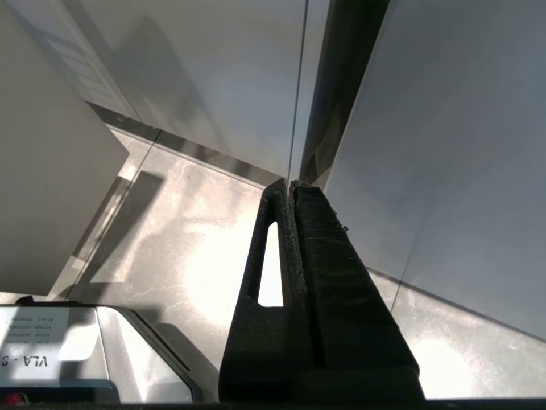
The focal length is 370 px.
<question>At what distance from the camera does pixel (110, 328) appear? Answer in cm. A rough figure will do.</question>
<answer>Roughly 47 cm</answer>
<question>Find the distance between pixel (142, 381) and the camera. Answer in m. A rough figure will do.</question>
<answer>Roughly 0.43 m</answer>
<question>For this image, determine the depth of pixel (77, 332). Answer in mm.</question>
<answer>Roughly 465 mm</answer>
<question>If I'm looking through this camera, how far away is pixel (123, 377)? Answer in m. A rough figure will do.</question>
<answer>Roughly 0.44 m</answer>
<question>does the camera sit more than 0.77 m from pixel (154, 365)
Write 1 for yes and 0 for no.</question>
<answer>0</answer>
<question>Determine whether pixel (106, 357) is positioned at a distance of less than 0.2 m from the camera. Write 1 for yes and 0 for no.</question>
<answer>0</answer>
